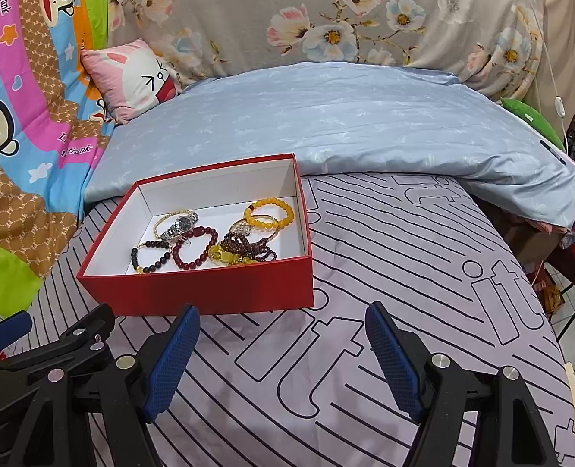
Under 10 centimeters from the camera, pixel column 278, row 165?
No

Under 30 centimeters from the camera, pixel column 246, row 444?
Yes

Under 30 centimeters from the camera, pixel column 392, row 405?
Yes

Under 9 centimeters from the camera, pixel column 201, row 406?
No

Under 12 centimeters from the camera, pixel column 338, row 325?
No

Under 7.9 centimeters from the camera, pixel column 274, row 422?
No

